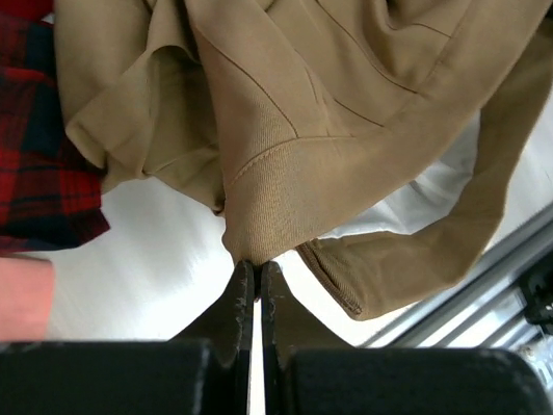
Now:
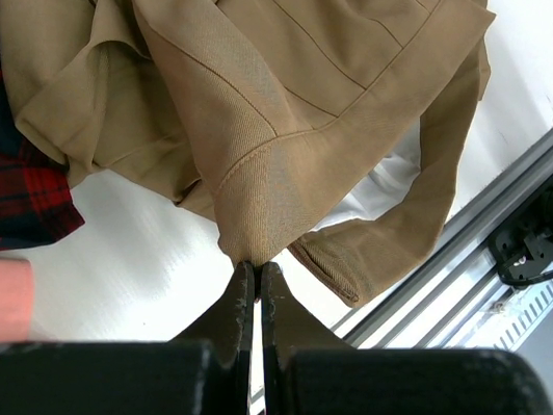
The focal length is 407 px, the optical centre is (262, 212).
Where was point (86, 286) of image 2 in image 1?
[105, 292]
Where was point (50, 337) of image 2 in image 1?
[64, 338]
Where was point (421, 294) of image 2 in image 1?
[445, 330]
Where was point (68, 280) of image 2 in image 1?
[87, 284]
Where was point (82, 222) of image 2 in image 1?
[107, 227]
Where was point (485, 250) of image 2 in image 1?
[517, 290]
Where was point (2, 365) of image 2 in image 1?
on the gripper
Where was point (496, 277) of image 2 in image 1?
[523, 319]
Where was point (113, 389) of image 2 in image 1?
on the gripper
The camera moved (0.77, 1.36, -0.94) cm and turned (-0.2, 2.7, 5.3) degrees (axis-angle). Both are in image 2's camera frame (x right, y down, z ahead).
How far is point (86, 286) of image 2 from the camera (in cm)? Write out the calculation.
Same point in image 1: (105, 292)
Lens distortion: small
Corrected for the turn = (105, 292) rotated by (0.2, -2.7, -5.3) degrees = (91, 307)
Shift in y = 307 − 286 = 21 px
Pixels from centre = 307 − 212 = 95 px
Depth = (focal length × move down − pixels from centre × move ahead) / shift = (407 × 1.36 − 95 × (-0.94)) / 21 = (553.52 − (-89.3)) / 21 = 642.82 / 21 = 30.6 cm
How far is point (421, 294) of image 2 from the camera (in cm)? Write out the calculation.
Same point in image 1: (445, 330)
Lens distortion: small
Corrected for the turn = (445, 330) rotated by (0.2, -2.7, -5.3) degrees = (432, 310)
Shift in y = 310 − 294 = 16 px
Pixels from centre = 310 − 212 = 98 px
Depth = (focal length × move down − pixels from centre × move ahead) / shift = (407 × 1.36 − 98 × (-0.94)) / 16 = (553.52 − (-92.12)) / 16 = 645.64 / 16 = 40.4 cm
